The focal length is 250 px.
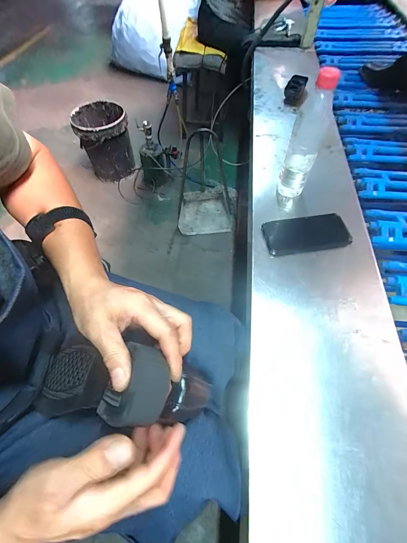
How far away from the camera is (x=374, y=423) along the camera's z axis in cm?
34.2

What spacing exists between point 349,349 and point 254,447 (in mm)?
209

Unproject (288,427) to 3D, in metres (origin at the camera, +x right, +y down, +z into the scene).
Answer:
(0.118, 0.216, 0.343)

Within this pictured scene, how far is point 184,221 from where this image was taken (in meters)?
1.646

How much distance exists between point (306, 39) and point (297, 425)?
1.464 metres

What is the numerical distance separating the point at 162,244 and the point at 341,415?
53.85 inches

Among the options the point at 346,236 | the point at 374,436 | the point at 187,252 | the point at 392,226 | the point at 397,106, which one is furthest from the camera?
the point at 187,252

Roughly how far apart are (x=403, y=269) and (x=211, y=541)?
1.056 m

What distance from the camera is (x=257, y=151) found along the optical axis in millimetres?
727

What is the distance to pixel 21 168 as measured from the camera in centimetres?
29.7

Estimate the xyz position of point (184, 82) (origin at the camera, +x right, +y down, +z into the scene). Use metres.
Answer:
(-0.162, -1.582, 2.084)

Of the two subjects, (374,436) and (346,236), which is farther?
(346,236)

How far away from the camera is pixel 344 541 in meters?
0.283

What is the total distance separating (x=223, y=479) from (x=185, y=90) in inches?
101.67

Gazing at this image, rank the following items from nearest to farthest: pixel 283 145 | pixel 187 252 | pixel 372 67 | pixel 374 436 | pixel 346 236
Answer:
pixel 374 436 → pixel 346 236 → pixel 283 145 → pixel 372 67 → pixel 187 252

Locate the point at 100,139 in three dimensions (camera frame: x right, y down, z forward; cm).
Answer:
(-64.8, -83.1, 156.3)

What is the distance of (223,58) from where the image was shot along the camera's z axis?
5.685ft

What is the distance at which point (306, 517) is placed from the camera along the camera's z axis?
11.64 inches

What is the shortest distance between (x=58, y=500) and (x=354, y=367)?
39.3cm

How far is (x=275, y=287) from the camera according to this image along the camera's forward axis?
0.451 metres

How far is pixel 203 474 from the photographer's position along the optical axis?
0.949ft

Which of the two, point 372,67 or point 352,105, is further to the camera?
point 372,67
